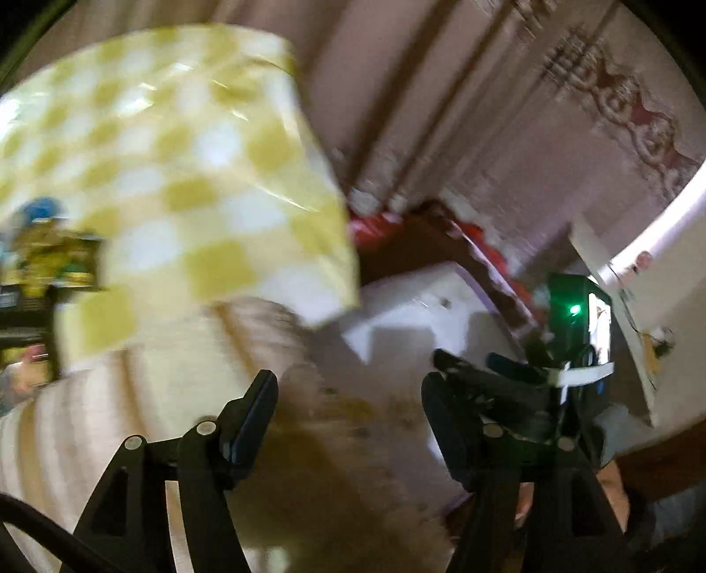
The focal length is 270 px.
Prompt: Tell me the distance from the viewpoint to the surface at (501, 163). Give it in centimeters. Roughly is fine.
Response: around 101 centimeters

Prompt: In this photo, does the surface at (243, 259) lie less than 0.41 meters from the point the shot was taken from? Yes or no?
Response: yes

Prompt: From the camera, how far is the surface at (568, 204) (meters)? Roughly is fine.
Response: around 0.88 meters

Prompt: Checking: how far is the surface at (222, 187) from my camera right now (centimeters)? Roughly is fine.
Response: around 25 centimeters

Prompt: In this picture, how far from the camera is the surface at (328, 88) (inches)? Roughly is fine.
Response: around 21 inches

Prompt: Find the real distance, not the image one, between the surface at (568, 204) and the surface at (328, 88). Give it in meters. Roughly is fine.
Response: around 1.13 meters

